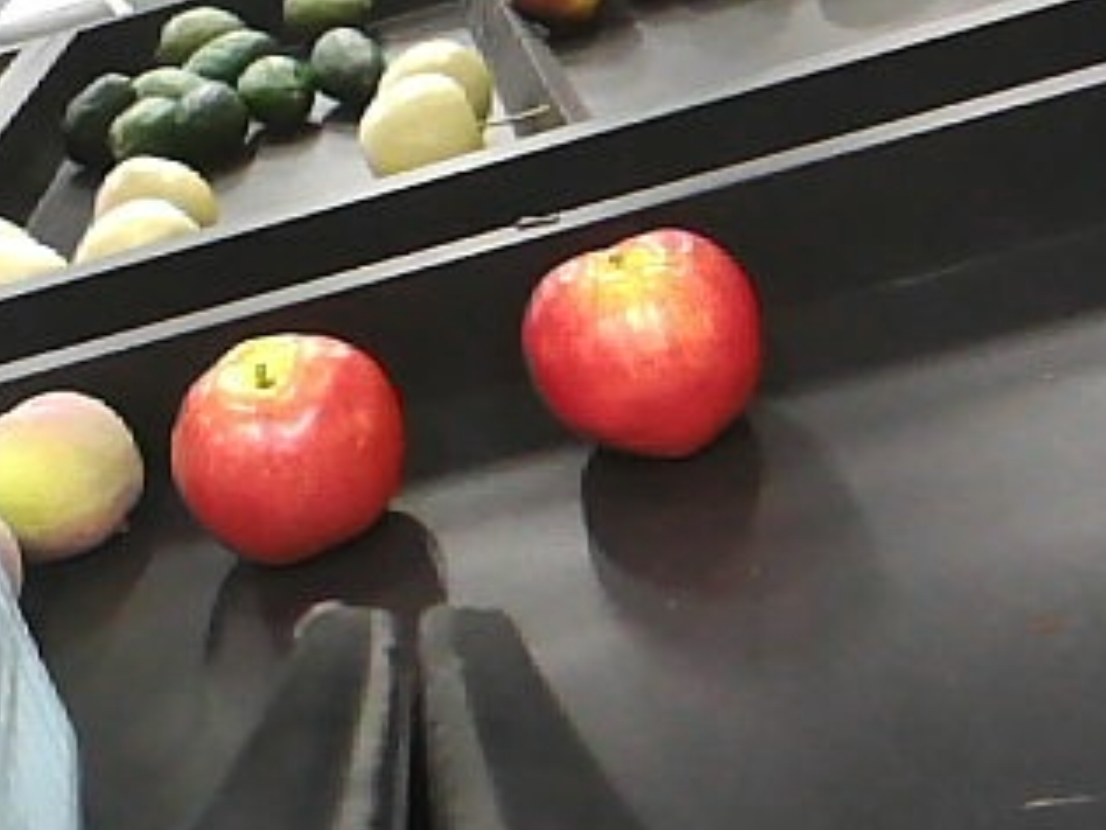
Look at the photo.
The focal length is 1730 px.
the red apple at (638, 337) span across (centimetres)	9.4
